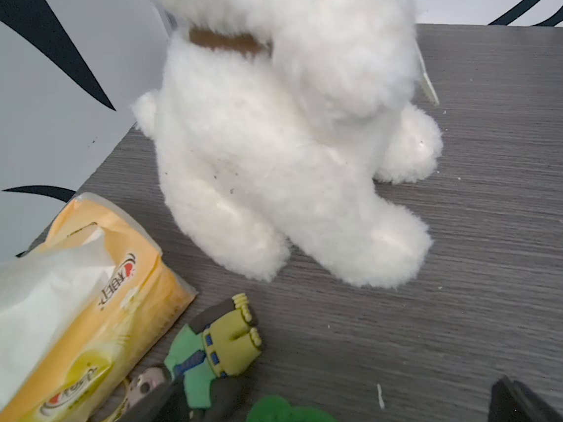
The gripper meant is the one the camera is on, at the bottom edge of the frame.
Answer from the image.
> Measure how far the white plush toy is from the gripper's fingertips. Reply in plain English.
Around 9.5 cm to the white plush toy.
